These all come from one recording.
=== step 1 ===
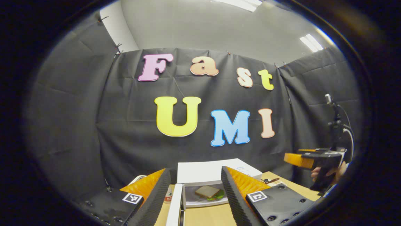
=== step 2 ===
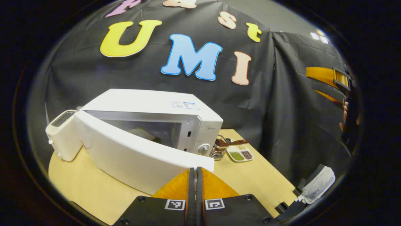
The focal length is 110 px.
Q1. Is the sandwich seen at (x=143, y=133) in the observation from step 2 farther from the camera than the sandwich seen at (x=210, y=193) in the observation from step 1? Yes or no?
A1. No

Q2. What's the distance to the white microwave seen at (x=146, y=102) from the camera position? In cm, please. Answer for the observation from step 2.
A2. Roughly 32.6 cm

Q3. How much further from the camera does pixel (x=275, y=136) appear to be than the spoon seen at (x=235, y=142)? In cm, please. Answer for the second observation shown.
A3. Roughly 39.0 cm

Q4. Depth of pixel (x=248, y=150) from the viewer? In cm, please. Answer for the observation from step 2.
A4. Roughly 62.5 cm

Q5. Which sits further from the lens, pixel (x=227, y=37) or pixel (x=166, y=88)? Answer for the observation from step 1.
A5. Pixel (x=227, y=37)

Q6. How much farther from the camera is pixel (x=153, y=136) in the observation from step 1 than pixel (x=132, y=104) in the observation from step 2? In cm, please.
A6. 43.5 cm

